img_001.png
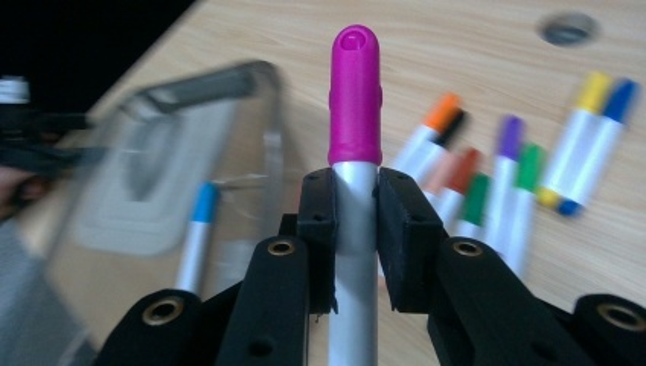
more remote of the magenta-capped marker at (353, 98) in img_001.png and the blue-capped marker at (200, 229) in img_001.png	the blue-capped marker
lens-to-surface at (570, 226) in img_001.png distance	9.8 inches
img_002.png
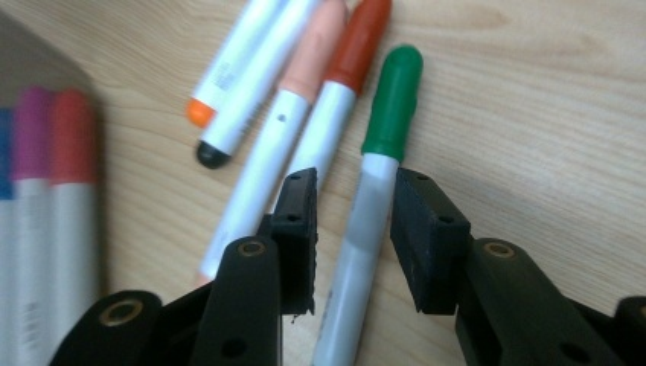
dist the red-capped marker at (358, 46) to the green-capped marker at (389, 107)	1.1 inches
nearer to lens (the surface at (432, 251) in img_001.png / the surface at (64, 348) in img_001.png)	the surface at (432, 251) in img_001.png
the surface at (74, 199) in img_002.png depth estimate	5.7 inches
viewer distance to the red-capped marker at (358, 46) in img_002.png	5.3 inches
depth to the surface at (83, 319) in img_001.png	13.5 inches
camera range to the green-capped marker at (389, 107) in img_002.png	5.0 inches
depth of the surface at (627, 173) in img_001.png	10.1 inches
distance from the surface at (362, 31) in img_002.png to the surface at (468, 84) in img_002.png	1.9 inches
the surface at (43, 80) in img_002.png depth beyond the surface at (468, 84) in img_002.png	1.7 inches
